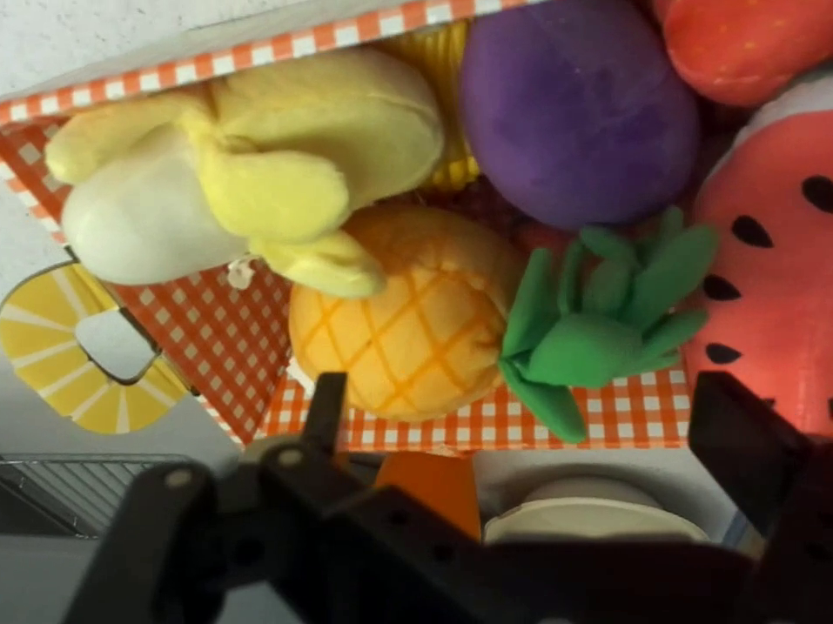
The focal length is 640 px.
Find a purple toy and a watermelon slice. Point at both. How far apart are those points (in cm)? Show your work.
Purple toy: at (573, 110), depth ~ 18.7 cm
Watermelon slice: at (791, 249), depth ~ 18.2 cm
Difference in the image plane ~ 7.3 cm
Depth difference = 18.7 - 18.2 = 0.5 cm
Distance = sqrt(difference in the image plane**2 + depth difference**2) = sqrt(7.3**2 + 0.5**2) = 7.3 cm
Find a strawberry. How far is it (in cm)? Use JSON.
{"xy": [755, 37], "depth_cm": 16.8}
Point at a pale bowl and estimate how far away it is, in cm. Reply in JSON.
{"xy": [592, 511], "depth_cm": 41.2}
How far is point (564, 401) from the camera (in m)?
0.204
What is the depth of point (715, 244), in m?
0.181
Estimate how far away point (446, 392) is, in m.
0.213
